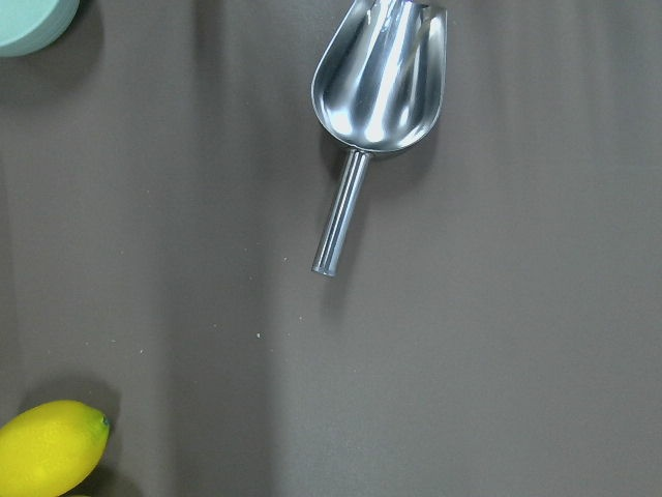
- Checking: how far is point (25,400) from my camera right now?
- Around 39.9 centimeters
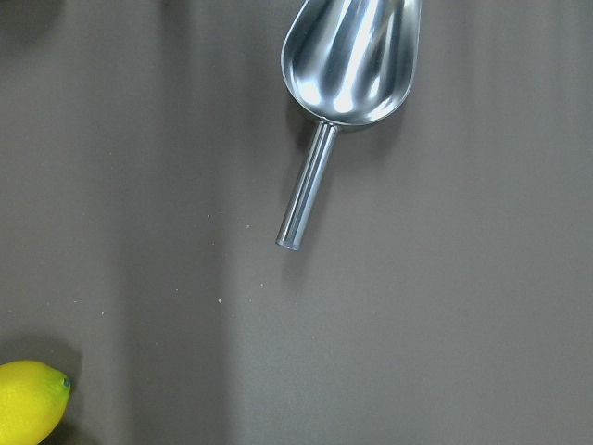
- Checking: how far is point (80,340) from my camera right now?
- Around 36.1 centimeters
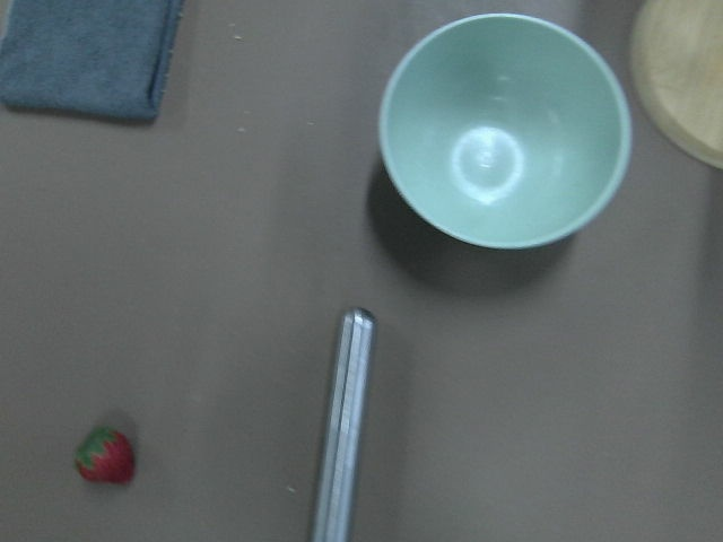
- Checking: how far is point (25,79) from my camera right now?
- Around 36.2 centimeters
